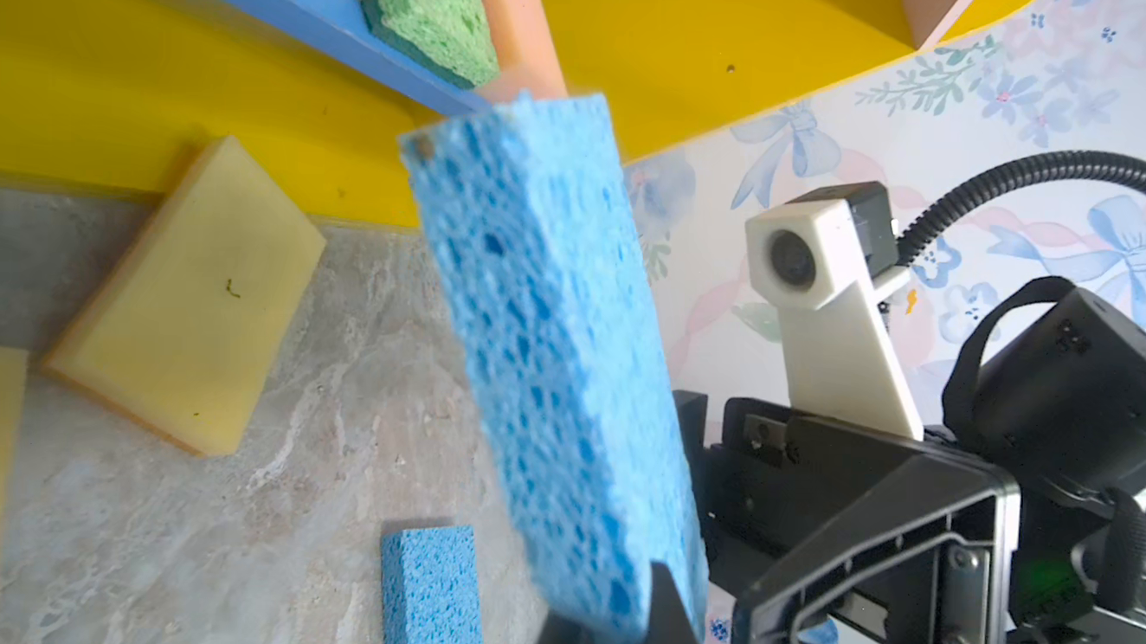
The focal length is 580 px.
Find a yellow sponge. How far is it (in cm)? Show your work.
Location: (170, 344)
Endpoints: (131, 418), (288, 198)
Apparent span = sqrt((288 - 131)^2 + (418 - 198)^2) = 270 px
True span ≈ 11.5 cm
Depth = focal length * true span / apparent span = 580 * 11.5 / 270 = 24.7 cm
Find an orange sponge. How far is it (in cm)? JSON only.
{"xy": [528, 63], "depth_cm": 26.5}
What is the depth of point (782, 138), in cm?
77.4
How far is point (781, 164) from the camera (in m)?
0.772
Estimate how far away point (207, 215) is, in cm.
25.1
